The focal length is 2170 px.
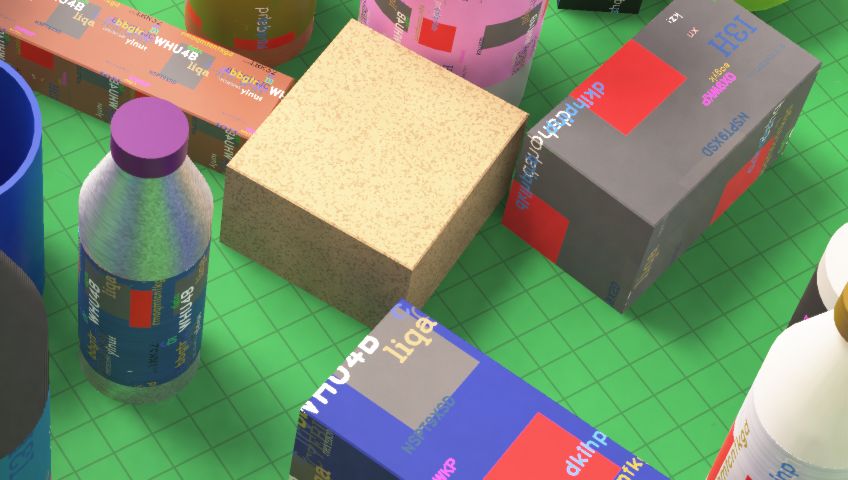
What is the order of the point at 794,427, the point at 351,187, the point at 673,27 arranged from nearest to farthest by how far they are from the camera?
the point at 794,427
the point at 351,187
the point at 673,27

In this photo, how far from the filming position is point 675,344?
3.309 feet

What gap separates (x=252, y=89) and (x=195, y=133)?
34mm

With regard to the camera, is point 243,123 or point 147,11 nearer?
point 243,123

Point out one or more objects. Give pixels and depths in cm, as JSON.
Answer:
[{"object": "box", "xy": [657, 145], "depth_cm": 98.2}]

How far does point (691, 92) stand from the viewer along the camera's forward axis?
39.48 inches

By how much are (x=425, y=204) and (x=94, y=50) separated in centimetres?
18.1

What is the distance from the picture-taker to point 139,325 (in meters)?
0.90

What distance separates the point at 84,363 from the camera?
0.95m

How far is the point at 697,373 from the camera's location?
1001 millimetres

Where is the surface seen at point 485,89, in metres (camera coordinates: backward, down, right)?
(-1.032, -0.072, 0.029)

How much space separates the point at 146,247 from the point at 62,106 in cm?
20.6

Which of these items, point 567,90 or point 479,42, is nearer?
point 479,42

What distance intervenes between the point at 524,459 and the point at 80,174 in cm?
27.1

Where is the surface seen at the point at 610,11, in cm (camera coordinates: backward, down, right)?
(-112.1, -11.8, 9.6)

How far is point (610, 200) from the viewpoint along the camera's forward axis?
0.96 metres

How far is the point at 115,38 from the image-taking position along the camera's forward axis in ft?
3.36

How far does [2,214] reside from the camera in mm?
883
